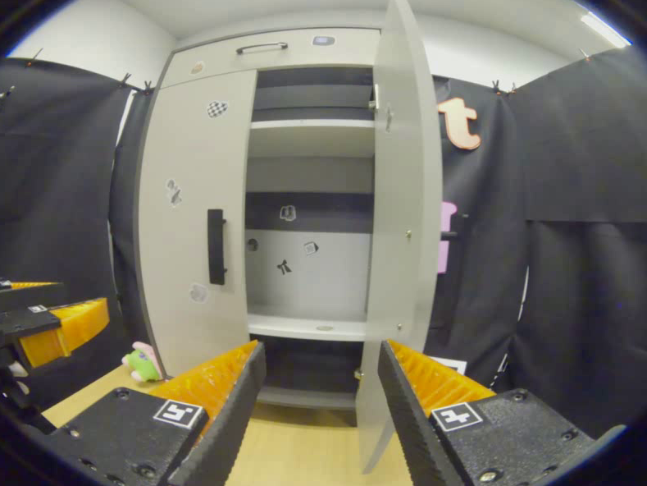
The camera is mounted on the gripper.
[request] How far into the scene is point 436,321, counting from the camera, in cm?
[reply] Approximately 97.8 cm
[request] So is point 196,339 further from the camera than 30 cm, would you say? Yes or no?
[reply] Yes
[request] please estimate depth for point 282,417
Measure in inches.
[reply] Approximately 23.6 in
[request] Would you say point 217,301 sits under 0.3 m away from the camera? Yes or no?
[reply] No
